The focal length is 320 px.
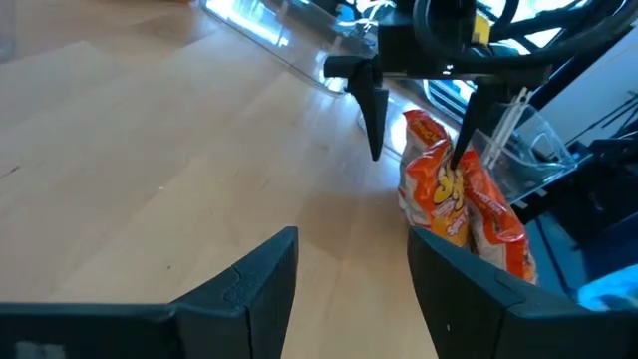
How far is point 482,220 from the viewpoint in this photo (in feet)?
0.989

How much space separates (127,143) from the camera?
0.767 ft

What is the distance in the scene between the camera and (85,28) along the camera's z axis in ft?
0.956

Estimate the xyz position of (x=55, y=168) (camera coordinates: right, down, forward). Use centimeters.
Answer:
(-16.4, -0.9, 19.7)

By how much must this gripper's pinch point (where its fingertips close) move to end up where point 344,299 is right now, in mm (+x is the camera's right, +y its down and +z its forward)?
(6, 66, 126)

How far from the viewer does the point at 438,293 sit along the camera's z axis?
8.3cm

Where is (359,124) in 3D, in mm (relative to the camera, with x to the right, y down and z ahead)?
(49, -77, 426)

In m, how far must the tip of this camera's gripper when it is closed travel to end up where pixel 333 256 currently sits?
0.154

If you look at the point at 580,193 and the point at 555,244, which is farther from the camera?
the point at 555,244

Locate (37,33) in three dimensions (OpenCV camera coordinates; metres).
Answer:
(-0.232, -0.122, 0.260)

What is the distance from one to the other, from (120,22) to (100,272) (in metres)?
0.272

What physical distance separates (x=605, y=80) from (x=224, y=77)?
411.1cm

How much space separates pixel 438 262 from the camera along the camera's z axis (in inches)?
3.25

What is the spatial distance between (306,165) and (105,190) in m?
0.169

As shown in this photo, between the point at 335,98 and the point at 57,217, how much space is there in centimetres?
33.8

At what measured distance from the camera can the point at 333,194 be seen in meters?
0.307

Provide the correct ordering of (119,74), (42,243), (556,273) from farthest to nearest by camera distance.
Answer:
(556,273) → (119,74) → (42,243)

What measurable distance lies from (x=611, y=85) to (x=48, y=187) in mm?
4319

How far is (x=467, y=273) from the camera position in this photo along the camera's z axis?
7.1cm

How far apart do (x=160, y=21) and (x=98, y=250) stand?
0.288 metres

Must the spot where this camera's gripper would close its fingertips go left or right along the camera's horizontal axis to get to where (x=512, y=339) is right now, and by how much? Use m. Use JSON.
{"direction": "right", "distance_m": 0.023}

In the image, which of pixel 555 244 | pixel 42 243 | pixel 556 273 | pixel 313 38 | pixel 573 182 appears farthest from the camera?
pixel 555 244

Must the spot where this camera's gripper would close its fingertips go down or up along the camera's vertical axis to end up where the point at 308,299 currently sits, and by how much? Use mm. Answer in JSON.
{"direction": "down", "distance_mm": 61}

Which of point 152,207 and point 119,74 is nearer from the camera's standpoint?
point 152,207

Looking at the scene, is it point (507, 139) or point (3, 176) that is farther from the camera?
point (507, 139)

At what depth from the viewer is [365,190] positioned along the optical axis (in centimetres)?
33.6

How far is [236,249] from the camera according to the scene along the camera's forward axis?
0.221 meters
